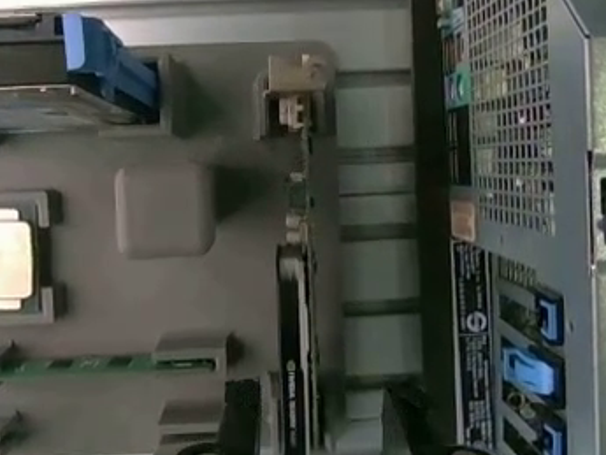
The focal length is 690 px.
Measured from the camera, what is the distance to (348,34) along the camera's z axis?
35.2 centimetres

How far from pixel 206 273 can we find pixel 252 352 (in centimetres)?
4.7

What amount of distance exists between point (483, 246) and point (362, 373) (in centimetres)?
10.9

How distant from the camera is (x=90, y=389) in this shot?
1.161 feet

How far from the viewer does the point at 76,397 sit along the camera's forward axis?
354 mm

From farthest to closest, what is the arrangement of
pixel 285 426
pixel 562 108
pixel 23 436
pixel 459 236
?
pixel 23 436 → pixel 459 236 → pixel 285 426 → pixel 562 108

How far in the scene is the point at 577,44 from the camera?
195 mm

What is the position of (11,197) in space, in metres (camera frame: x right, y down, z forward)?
(-0.142, -0.015, 0.333)

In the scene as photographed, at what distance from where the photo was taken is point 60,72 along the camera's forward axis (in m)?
0.197

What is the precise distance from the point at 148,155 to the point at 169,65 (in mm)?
54

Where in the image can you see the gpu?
(295, 352)

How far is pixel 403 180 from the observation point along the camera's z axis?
1.183 ft

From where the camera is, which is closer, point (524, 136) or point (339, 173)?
point (524, 136)

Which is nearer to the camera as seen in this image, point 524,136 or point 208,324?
point 524,136

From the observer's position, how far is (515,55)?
0.245 meters

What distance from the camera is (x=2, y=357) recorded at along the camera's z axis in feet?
1.118

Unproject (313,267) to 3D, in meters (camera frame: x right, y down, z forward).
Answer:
(0.004, 0.016, 0.287)

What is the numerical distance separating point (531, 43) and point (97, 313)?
242 millimetres
